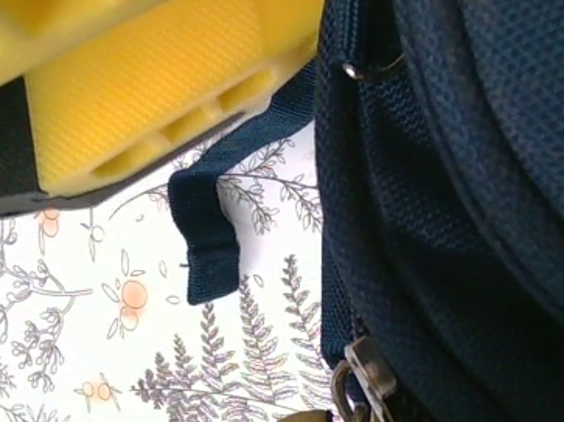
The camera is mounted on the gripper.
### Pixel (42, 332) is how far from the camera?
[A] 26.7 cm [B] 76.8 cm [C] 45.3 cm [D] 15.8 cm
A

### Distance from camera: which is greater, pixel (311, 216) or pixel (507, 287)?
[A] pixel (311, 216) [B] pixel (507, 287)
A

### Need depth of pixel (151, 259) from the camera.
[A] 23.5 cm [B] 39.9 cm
A

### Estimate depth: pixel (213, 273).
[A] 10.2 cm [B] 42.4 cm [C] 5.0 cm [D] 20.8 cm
D

